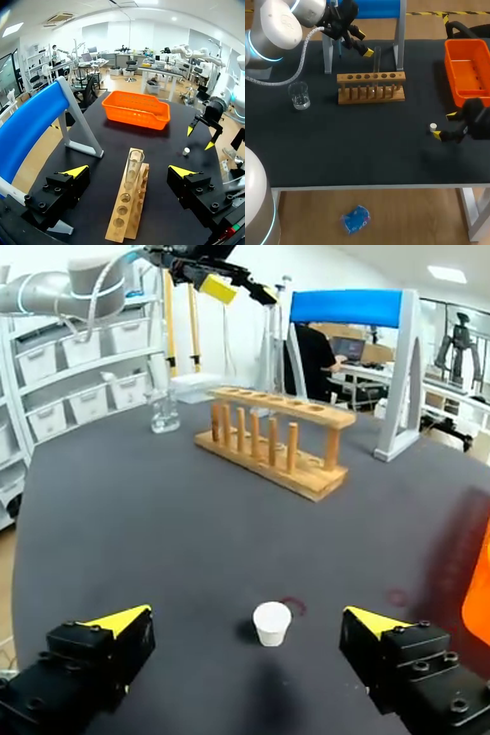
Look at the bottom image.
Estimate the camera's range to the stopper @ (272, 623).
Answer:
14.5 cm
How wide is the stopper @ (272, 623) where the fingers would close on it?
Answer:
2.1 cm
